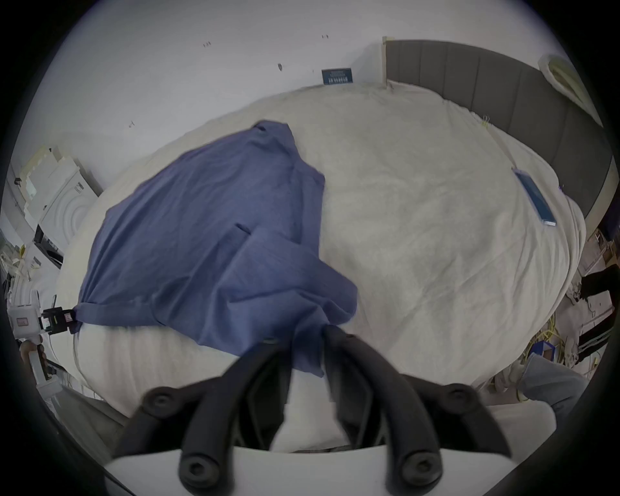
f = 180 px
**I'd like to know the distance between point (211, 267) and point (383, 248). Report lengths in m.**
0.199m

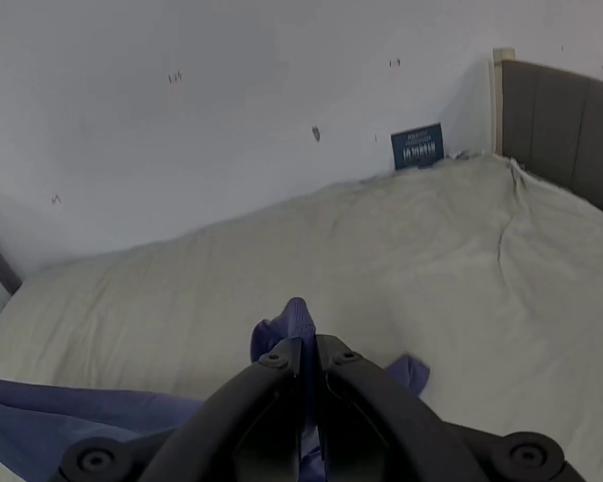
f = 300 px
**I'd like to know the distance between point (395, 315) and point (118, 160). Report lengths in m.**
0.885m

